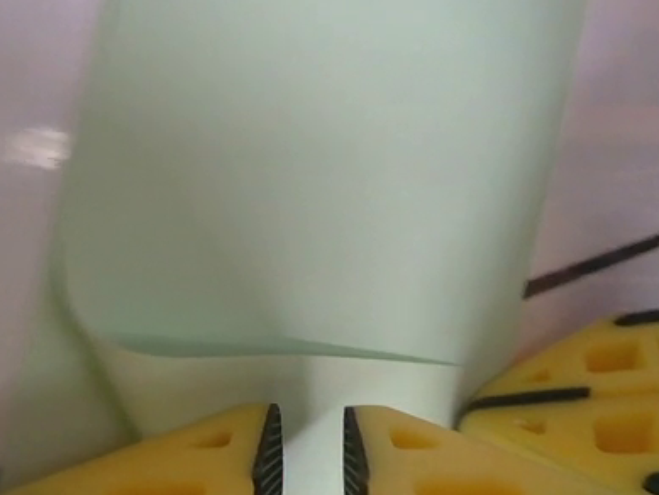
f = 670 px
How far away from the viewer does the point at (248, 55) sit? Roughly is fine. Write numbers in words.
Three inches.
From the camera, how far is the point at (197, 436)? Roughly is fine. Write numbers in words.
Three inches.
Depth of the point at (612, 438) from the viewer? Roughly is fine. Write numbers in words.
Four inches.
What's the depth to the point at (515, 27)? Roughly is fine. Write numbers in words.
Five inches.
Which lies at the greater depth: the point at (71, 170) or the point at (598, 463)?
The point at (598, 463).
